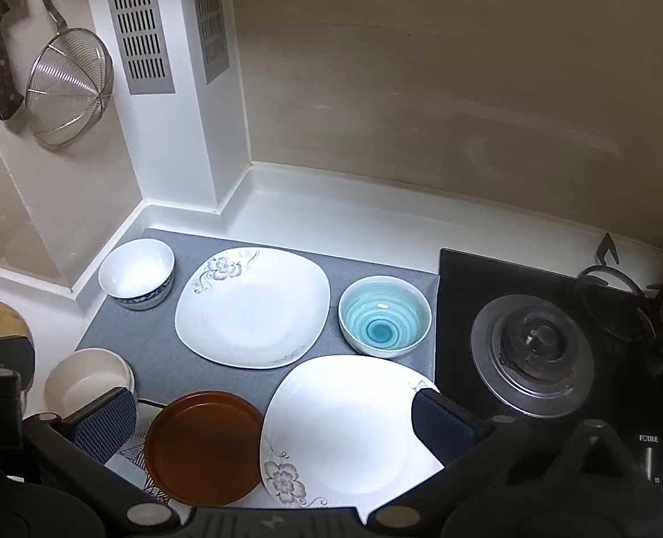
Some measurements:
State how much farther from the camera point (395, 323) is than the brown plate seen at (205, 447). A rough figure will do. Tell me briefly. 135 millimeters, approximately.
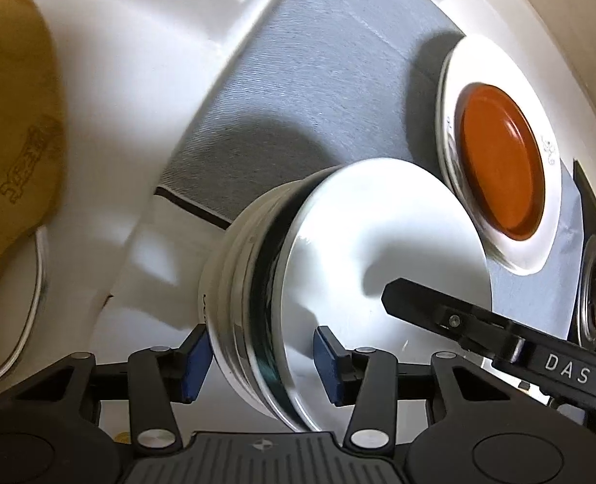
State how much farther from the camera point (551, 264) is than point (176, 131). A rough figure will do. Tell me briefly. 189 millimeters, approximately.
